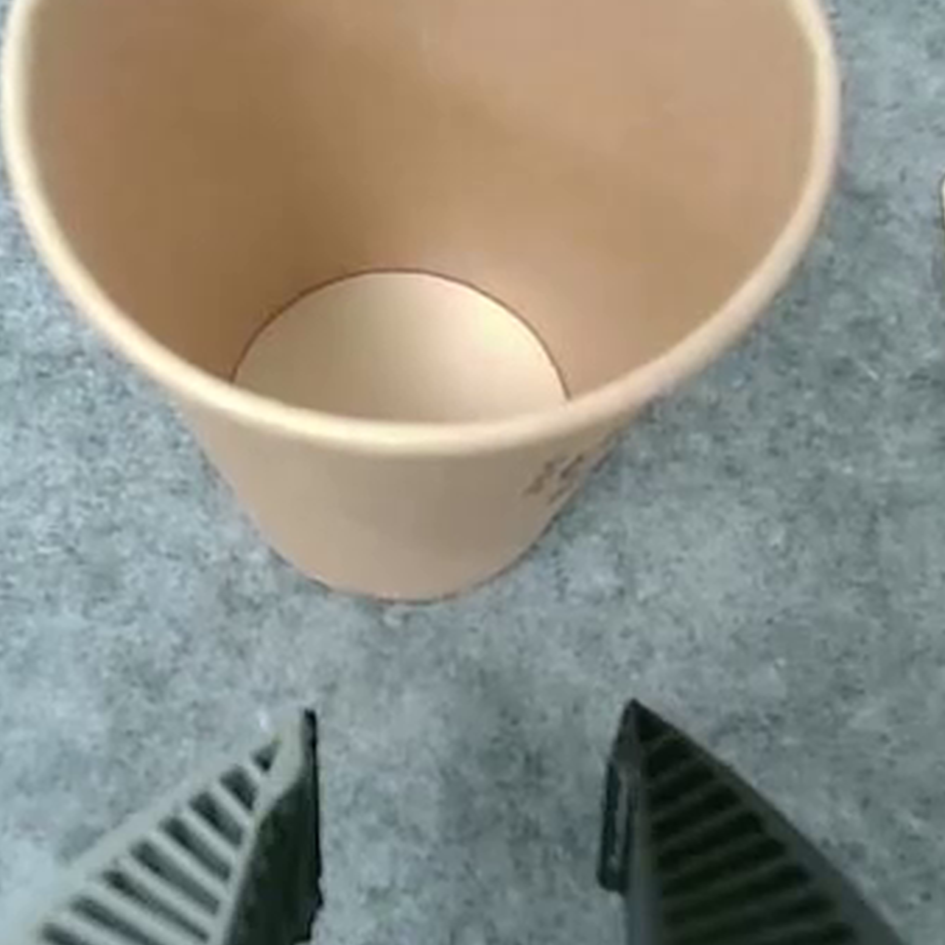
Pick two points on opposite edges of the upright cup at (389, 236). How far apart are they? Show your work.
True span ≈ 6.5 cm
Endpoints: (32, 236), (809, 236)
Span in the image = 809 − 32 = 777 px
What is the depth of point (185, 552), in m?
0.190
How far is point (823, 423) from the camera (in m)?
0.203
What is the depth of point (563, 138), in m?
0.159
